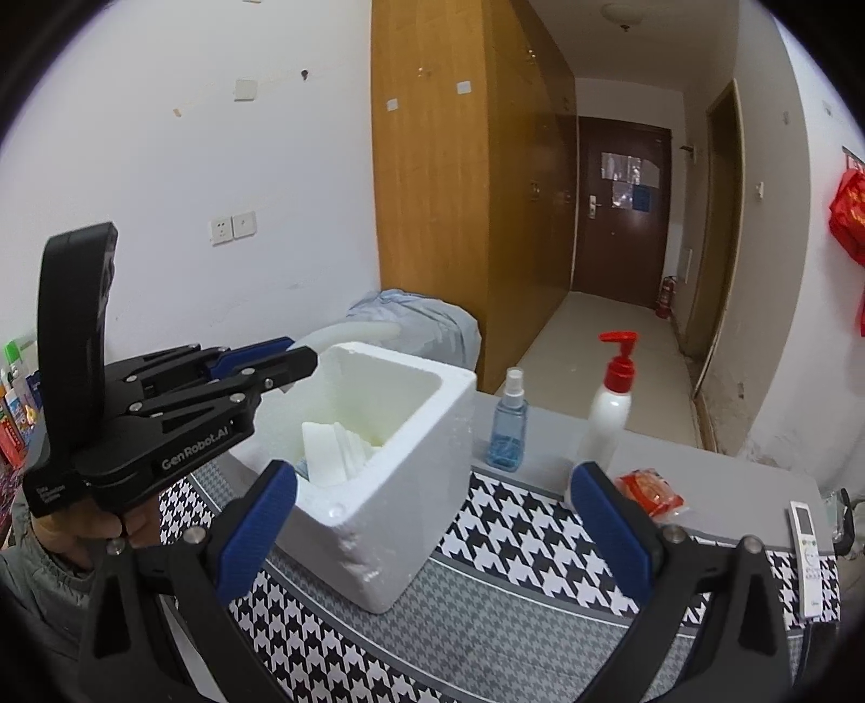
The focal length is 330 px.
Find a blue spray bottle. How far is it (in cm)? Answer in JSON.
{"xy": [506, 450], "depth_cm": 37.2}
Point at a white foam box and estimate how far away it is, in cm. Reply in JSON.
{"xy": [367, 533], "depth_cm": 17.2}
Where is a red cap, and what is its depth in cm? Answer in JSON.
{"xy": [620, 369], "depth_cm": 25.7}
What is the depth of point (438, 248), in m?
1.408
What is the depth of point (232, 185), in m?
0.840
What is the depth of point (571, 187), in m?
2.680
